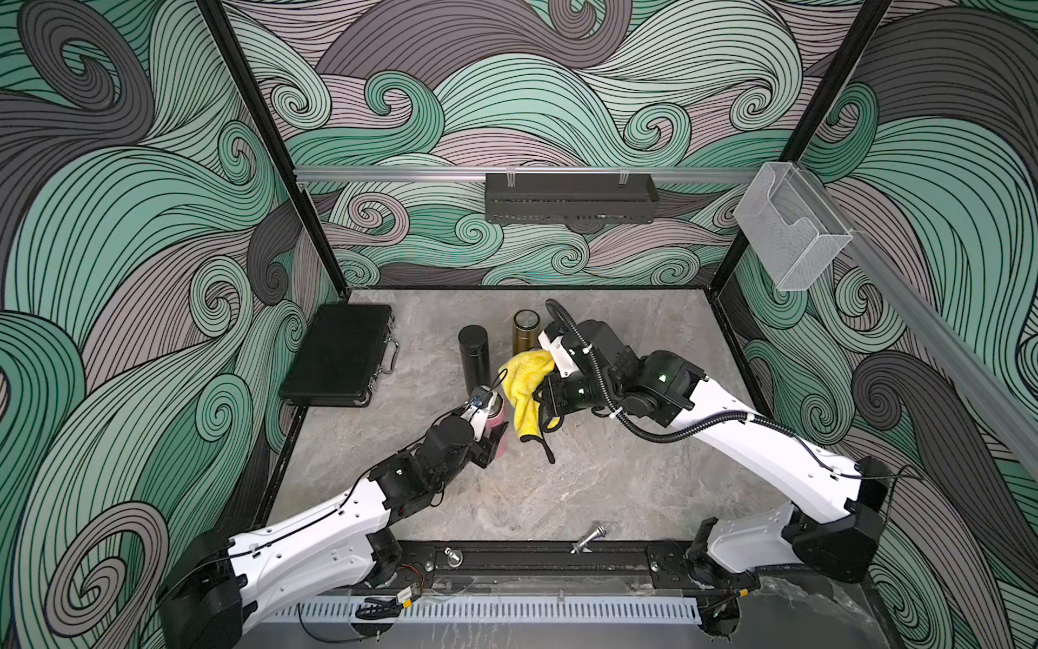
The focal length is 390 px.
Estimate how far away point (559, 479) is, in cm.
86.1
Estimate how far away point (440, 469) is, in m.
0.591
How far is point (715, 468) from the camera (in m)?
0.881
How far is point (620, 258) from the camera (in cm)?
120.5
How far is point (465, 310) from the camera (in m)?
1.199
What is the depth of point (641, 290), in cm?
124.8
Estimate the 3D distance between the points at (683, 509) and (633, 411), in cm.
48.9
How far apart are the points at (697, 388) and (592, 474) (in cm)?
48.2
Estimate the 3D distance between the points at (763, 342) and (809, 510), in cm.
74.1
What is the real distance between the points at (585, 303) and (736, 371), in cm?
44.6
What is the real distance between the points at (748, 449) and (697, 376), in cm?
9.3
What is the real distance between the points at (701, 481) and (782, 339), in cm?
42.1
